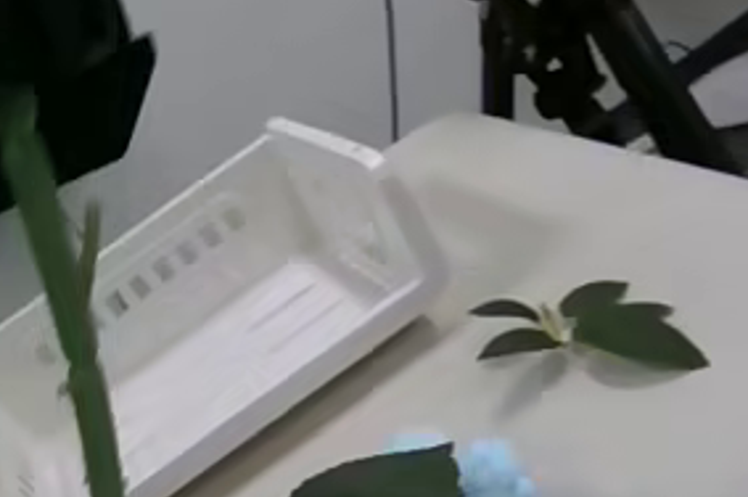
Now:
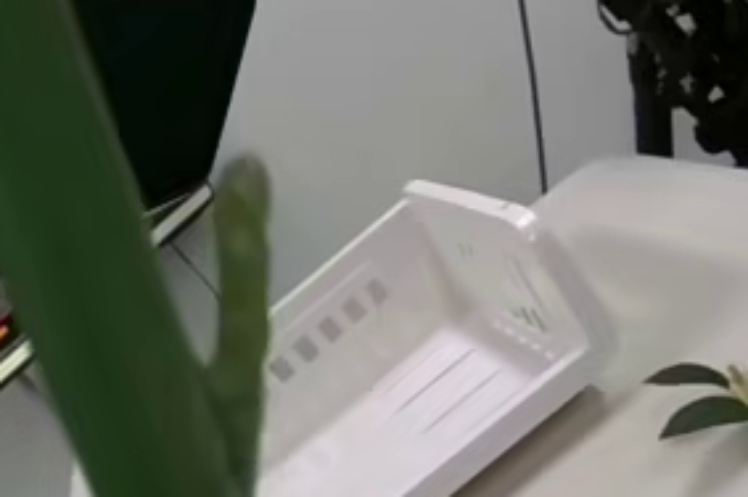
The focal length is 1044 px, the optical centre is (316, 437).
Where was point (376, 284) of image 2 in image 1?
[235, 212]
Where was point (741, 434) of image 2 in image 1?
[544, 361]
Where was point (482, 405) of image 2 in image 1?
[325, 330]
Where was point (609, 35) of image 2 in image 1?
[464, 1]
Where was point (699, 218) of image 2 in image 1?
[527, 175]
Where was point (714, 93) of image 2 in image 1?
[553, 64]
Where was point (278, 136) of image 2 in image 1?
hidden
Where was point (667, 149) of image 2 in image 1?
[508, 111]
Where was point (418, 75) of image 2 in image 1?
[281, 16]
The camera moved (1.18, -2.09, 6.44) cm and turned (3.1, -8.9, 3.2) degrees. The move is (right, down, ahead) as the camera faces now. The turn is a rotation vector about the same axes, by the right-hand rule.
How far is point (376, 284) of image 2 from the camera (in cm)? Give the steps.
In image 1: (235, 212)
Lens distortion: small
With the camera's turn undone = (235, 212) rotated by (-3.1, 8.9, -3.2) degrees = (387, 271)
Disparity in y = 271 − 284 = -13 px
Pixels from centre = 271 − 437 = -166 px
Depth = (focal length × move down − pixels from centre × move ahead) / disparity = (1044 × (-2.09) − (-166) × 6.44) / (-13) = (-2181.96 − (-1069.04)) / (-13) = -1112.92 / (-13) = 85.6 cm
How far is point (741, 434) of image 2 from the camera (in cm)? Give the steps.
In image 1: (544, 361)
Lens distortion: small
With the camera's turn undone = (544, 361) rotated by (-3.1, 8.9, -3.2) degrees = (717, 398)
Disparity in y = 398 − 434 = -36 px
Pixels from centre = 398 − 437 = -39 px
Depth = (focal length × move down − pixels from centre × move ahead) / disparity = (1044 × (-2.09) − (-39) × 6.44) / (-36) = (-2181.96 − (-251.16)) / (-36) = -1930.8 / (-36) = 53.6 cm
